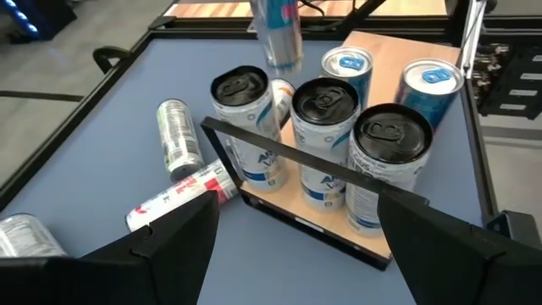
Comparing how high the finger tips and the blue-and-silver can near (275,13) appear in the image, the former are lower.
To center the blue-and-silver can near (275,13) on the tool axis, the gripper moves 0.9 centimetres to the left and 9.6 centimetres up.
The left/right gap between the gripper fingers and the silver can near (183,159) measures 14.6 centimetres to the left.
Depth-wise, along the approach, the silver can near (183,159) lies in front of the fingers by 28.4 centimetres.
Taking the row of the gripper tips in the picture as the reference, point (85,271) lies below it.
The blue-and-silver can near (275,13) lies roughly 24.0 centimetres from the fingertips.
